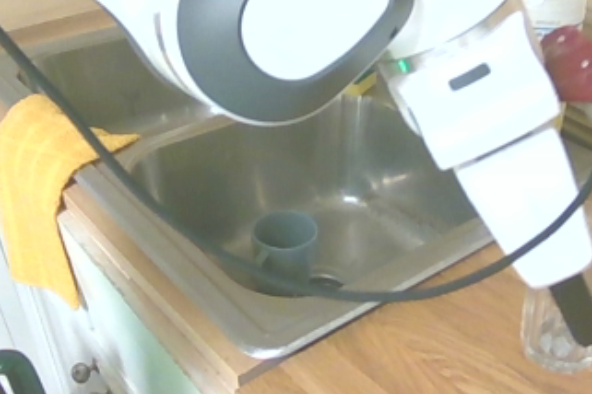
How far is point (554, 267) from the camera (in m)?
0.36
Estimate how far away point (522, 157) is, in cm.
34.0
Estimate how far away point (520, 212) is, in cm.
34.5
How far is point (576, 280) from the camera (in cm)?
41.3
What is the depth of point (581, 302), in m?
0.42
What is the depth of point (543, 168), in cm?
33.8
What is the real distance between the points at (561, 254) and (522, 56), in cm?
9.8
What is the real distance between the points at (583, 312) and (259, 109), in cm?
23.6
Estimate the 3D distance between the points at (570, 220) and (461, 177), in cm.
5.5
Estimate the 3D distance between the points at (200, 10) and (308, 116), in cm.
6.7
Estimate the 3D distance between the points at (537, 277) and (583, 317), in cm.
9.3
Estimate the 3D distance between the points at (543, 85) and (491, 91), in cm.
2.4
